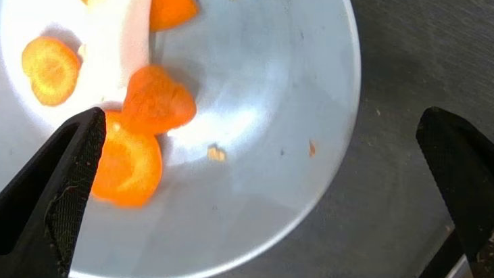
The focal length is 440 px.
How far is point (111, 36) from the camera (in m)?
0.144
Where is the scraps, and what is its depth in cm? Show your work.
Position in the image: (130, 166)
Edge pixels: (122, 207), (136, 134)
Size in the image = sqrt((136 - 122)^2 + (207 - 134)^2) = 74 px
True size ≈ 2.7 cm
Depth = focal length * true size / size in the image = 440 * 2.7 / 74 = 16.1 cm
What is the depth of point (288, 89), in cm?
15.4
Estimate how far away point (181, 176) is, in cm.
16.9
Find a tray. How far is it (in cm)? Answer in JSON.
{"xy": [438, 30], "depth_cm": 15.3}
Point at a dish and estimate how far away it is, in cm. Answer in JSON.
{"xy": [234, 65], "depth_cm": 15.7}
